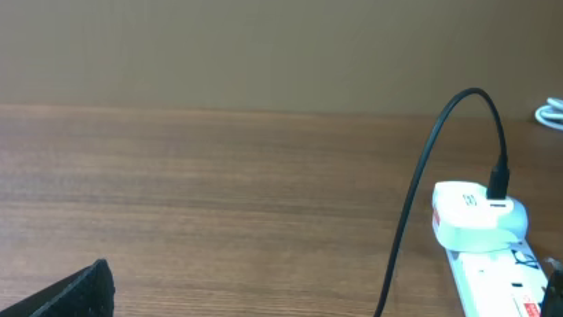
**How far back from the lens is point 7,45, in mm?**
638

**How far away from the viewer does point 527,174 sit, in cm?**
48.6

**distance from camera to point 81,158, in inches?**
21.0

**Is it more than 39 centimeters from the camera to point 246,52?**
Yes

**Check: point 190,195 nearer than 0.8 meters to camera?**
Yes

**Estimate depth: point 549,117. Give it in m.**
0.587

